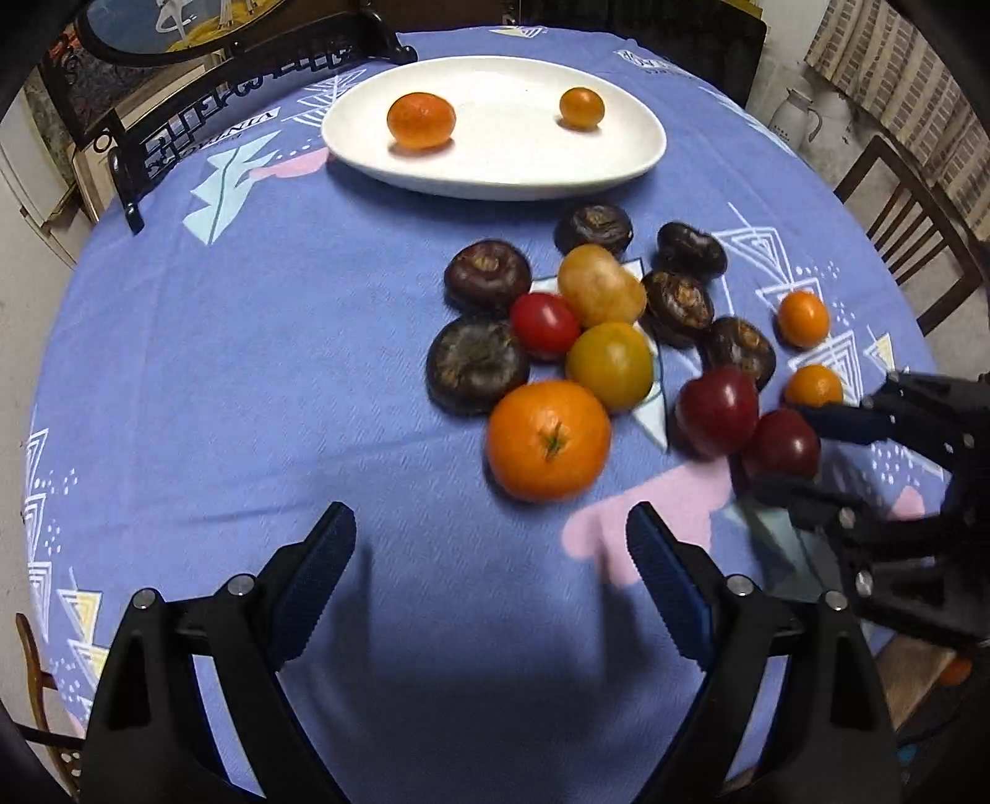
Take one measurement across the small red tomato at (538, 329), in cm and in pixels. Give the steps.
Actual size ~ 2.7 cm
Opposite edges: (519, 344), (569, 306)
Apparent size = sqrt((569 - 519)**2 + (344 - 306)**2) = 63 px
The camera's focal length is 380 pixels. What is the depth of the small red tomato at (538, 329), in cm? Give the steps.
Distance from the camera = focal length * actual size / apparent size = 380 * 2.7 / 63 = 16.3 cm
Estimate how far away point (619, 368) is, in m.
0.134
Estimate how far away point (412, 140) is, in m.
0.195
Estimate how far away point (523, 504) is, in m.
0.145
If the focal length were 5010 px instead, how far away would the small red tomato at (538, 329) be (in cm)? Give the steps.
Distance from the camera = focal length * actual size / apparent size = 5010 * 2.7 / 63 = 214.7 cm
